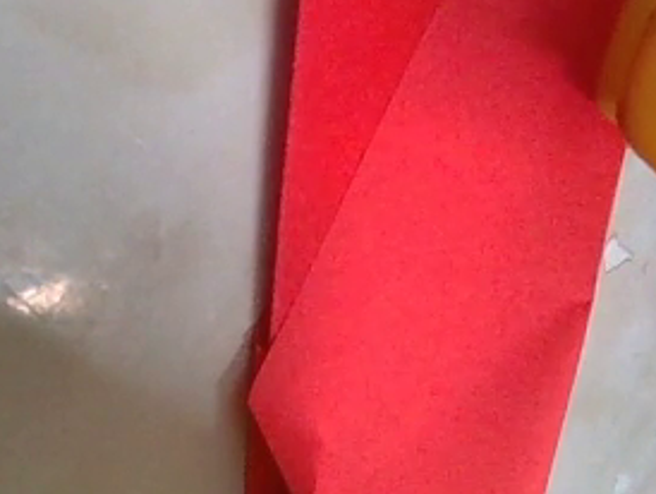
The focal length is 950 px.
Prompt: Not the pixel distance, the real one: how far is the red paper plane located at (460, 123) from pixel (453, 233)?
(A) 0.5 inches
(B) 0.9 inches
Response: A

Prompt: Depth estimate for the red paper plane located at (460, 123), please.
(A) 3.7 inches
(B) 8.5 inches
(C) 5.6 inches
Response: A

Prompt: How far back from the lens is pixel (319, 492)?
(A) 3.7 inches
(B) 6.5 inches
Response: A

